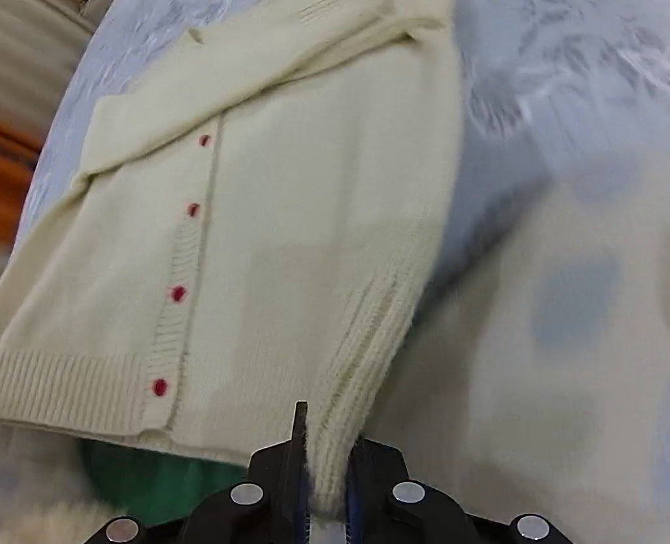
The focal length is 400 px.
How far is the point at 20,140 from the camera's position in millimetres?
1134

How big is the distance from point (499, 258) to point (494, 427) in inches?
3.82

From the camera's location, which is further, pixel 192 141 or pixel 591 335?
pixel 192 141

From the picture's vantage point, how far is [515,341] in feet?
0.653

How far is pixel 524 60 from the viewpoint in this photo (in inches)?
10.20

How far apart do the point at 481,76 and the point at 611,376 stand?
0.230 meters

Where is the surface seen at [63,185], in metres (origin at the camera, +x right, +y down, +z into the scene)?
(-0.451, -0.158, 0.555)

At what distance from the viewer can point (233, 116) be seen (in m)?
0.297

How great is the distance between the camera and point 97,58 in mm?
765

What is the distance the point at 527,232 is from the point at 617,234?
57mm

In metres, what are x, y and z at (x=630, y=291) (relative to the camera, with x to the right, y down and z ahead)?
(0.162, 0.006, 0.178)

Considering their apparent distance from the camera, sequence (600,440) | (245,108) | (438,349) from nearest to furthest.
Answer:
(600,440) < (438,349) < (245,108)

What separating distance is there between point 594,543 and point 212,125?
1.251 feet

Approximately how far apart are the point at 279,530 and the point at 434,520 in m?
0.031

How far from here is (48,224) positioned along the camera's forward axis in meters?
0.361

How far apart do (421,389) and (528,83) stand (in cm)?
23.2

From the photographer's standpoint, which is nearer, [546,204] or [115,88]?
[546,204]

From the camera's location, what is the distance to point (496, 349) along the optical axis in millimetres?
202

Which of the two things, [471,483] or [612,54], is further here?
[612,54]

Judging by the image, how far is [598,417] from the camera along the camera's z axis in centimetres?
16.1

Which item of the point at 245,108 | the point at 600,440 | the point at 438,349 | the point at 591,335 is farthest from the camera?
the point at 245,108

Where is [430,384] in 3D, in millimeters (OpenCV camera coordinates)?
(53, 61, 210)

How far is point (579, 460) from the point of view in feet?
0.514
